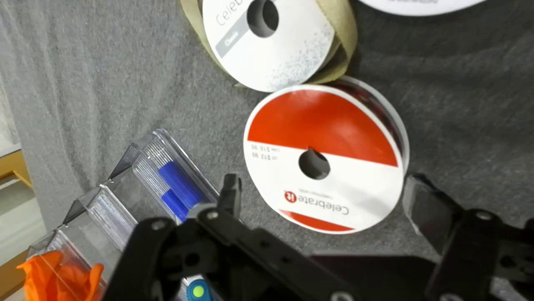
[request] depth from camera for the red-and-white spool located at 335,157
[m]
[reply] 0.17 metres
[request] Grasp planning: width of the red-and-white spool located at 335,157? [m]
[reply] 0.10 metres
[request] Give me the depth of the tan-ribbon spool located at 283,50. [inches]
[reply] 7 inches
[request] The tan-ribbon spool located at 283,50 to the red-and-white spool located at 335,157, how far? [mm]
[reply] 66 millimetres
